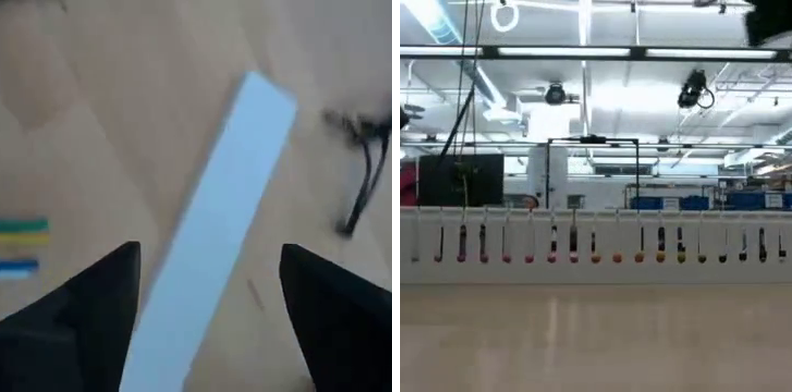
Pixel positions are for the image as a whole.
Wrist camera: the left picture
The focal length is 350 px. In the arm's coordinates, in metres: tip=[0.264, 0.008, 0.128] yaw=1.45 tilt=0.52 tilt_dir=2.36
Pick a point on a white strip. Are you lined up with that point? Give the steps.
White strip: at (224, 207)
Going straight down, the gripper lands at: (130, 232)
Offset right in the picture ≈ 0.068 m
Offset up in the picture ≈ 0.016 m
Picture right, in the arm's axes = (cos(yaw), sin(yaw)) = (cos(1.45), sin(1.45)) = (0.121, 0.993)
Picture up, in the arm's axes = (-sin(yaw), cos(yaw)) = (-0.993, 0.121)
Move = offset right * picture right + offset up * picture up = 0.068 * (0.121, 0.993) + 0.016 * (-0.993, 0.121) = (-0.008, 0.069) m
Goal = tip + move = (0.264, 0.008) + (-0.008, 0.069) = (0.256, 0.077) m
Length of the move = sqrt((-0.008)^2 + 0.069^2) = 0.069 m
Lined up (within 0.02 m)? 0.069 >= 0.02, so no
